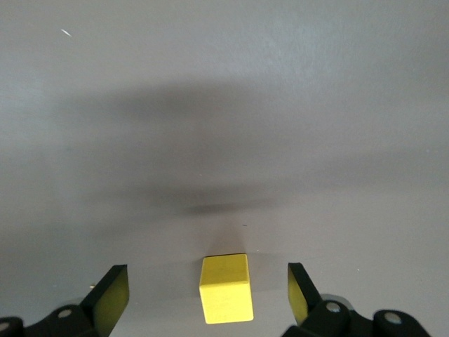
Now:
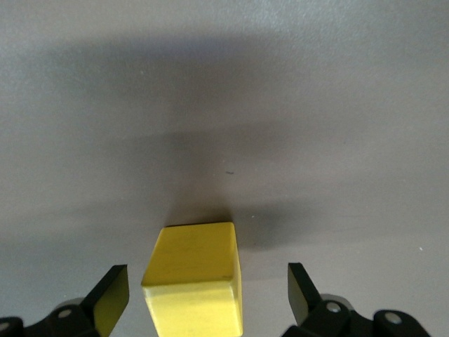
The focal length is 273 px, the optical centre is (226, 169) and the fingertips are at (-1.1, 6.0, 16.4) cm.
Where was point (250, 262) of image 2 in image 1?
[256, 278]
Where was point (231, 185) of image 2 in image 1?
[245, 232]
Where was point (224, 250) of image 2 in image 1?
[241, 267]
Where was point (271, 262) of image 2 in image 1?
[269, 279]
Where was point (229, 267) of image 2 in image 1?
[245, 276]
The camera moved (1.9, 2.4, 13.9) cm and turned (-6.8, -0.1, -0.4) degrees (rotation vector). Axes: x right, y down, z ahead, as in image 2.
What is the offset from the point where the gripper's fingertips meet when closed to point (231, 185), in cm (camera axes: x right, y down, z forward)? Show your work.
Same point in image 1: (245, 232)
Lens distortion: small
Without the rotation = (245, 232) rotated by (6.8, 0.1, 0.4) degrees = (245, 199)
Parallax in x = 245 - 231 = 14 px
Pixels from centre = 245 - 226 = 19 px
Depth = (focal length × move right - pixels from centre × move ahead) / parallax = (273 × 1.9 - 19 × 13.9) / 14 = (518.7 - 264.1) / 14 = 254.6 / 14 = 18.2 cm
Right of the camera = (x - centre x) × depth / focal length = (231 - 226) × 18.2 / 273 = 0.3 cm
Down from the camera = (y - centre y) × depth / focal length = (185 - 169) × 18.2 / 273 = 1.1 cm
Offset = (right, down, depth) - fingertips = (0.3, 1.1, 18.2) - (-1.1, 6.0, 16.4) = (1.4, -4.9, 1.8) cm
If I closed now, would that point be between the fingertips? no
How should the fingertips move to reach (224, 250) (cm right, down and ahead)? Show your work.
Same point in image 1: (241, 267)
Lens distortion: small, but there's too little parallax to triangulate reliably
Depth ≈ 16.1 cm
Right of the camera = (x - centre x) × depth / focal length = (224 - 226) × 16.1 / 273 = -0.1 cm
Down from the camera = (y - centre y) × depth / focal length = (250 - 169) × 16.1 / 273 = 4.8 cm
Offset = (right, down, depth) - fingertips = (-0.1, 4.8, 16.1) - (-1.1, 6.0, 16.4) = (1.0, -1.2, -0.3) cm
If I closed now, would that point be between the fingertips? maybe
